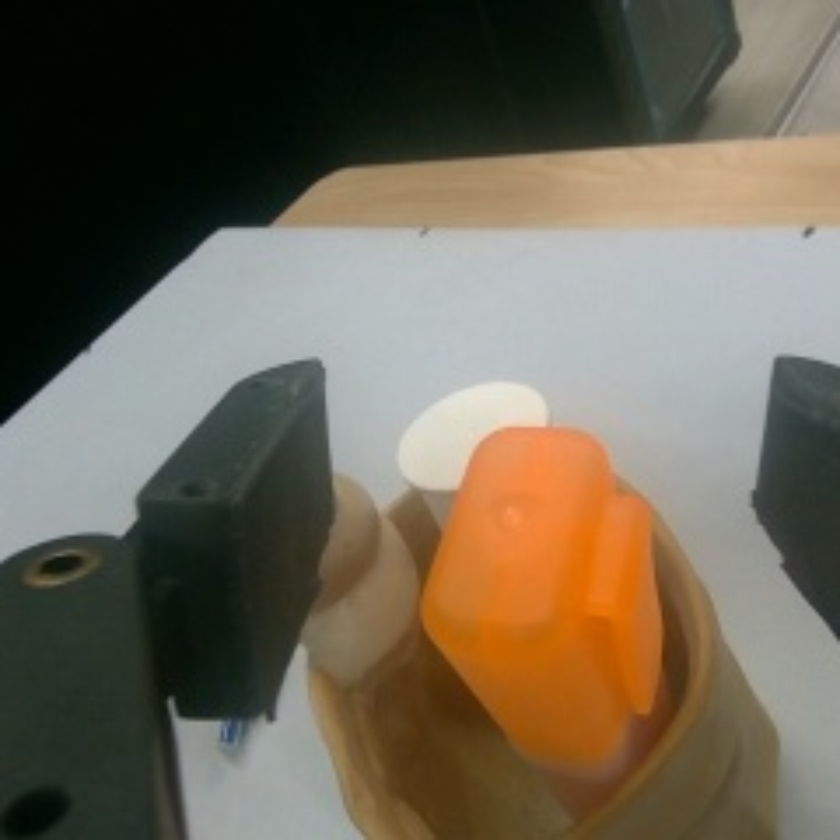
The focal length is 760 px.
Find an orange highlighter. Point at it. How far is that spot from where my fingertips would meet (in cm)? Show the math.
Where the fingertips would meet: pixel (552, 464), depth ≈ 11.2 cm
Orange highlighter: pixel (540, 621), depth ≈ 6.9 cm
Forward = object depth − fingertip depth = 6.9 − 11.2 = -4.3 cm
Right of the fingertips ≈ -0.4 cm
Down from the fingertips ≈ 1.2 cm
Total distance = √(forward² + right² + down²) = √((-4.3)² + (-0.4)² + 1.2²) = 4.5 cm
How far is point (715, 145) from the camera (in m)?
0.394
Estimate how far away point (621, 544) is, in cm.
7.5
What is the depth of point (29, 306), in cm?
75.2
